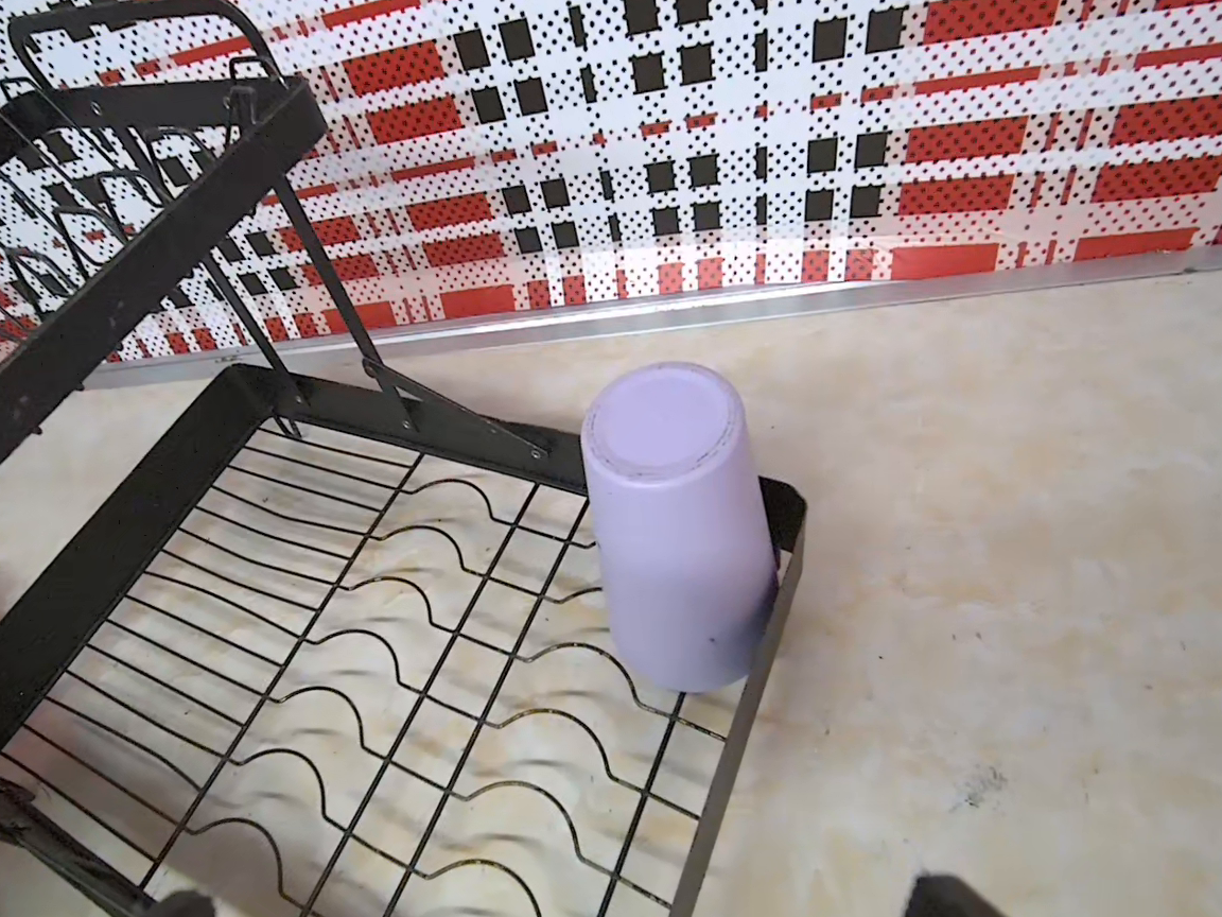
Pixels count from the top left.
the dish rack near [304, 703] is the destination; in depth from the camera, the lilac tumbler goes farther
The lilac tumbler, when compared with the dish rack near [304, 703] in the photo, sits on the right.
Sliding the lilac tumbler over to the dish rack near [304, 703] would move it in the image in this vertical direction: down.
